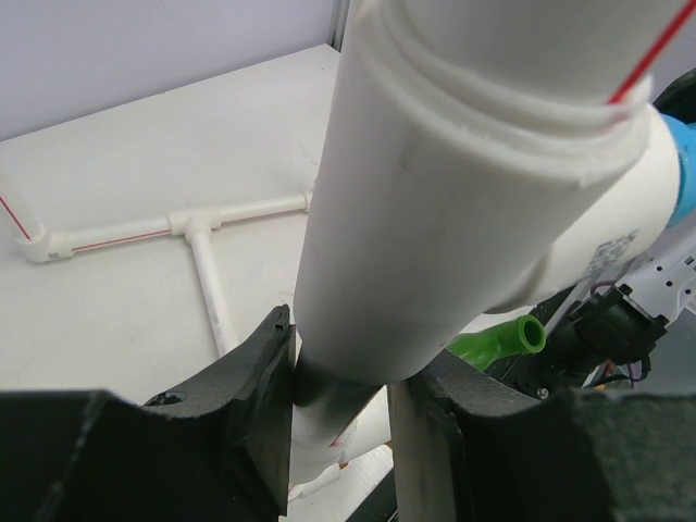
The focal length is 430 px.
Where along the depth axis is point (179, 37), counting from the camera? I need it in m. 0.697 meters.
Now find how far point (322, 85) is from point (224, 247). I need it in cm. 43.0 centimeters.
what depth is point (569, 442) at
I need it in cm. 3.6 centimeters.
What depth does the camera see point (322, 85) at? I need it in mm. 832 millimeters.
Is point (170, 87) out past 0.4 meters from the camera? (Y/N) Y.
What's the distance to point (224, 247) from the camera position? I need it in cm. 58.0 centimeters.
